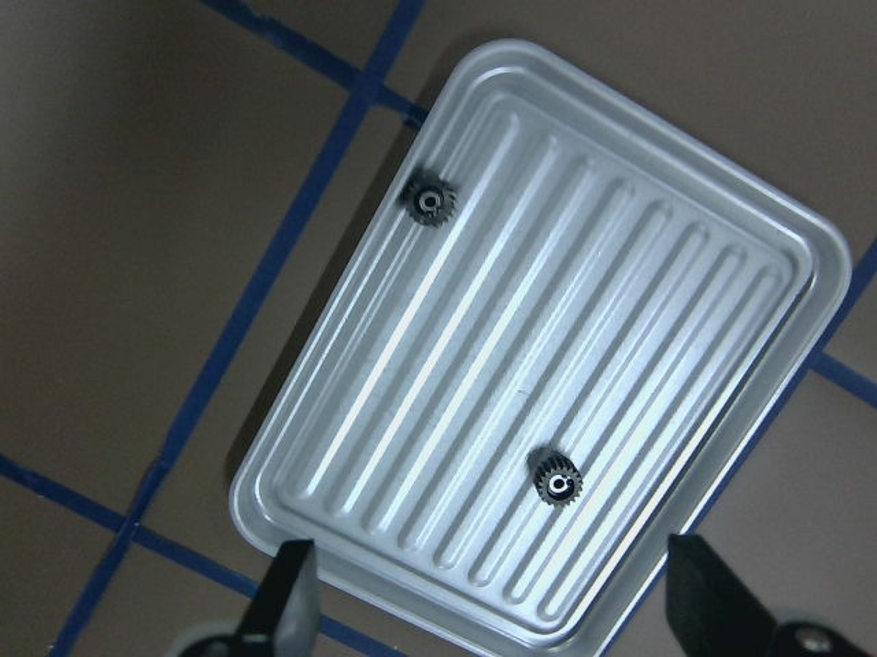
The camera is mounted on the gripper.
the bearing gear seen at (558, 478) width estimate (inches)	0.9
